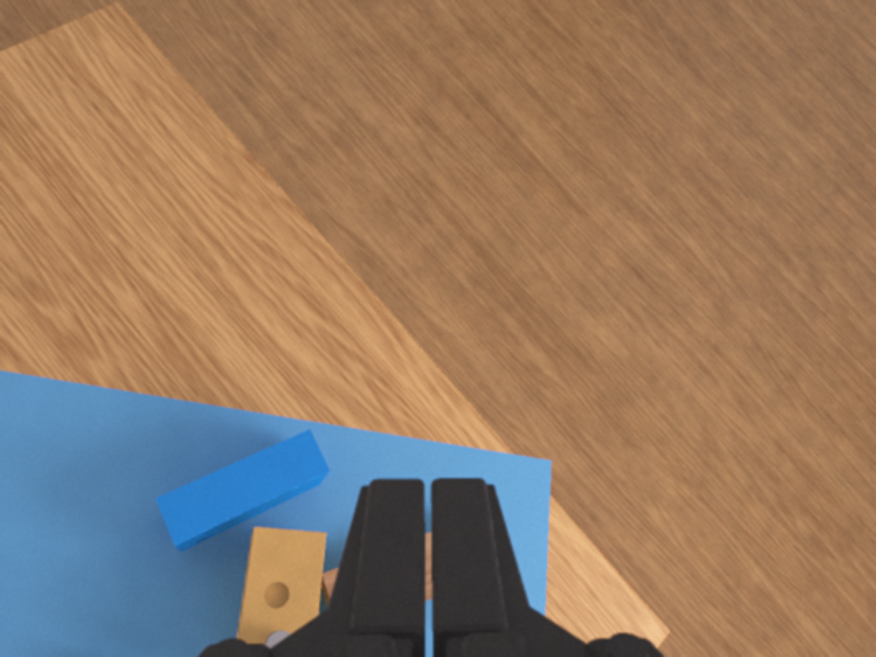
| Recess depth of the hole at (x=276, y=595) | 4 mm |
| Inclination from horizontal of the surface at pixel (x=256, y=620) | 0° |
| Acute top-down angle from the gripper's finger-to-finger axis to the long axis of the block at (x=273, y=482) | 28° |
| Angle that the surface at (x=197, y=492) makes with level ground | 0° |
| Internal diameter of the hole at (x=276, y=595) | 15 mm |
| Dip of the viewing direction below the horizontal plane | 64° |
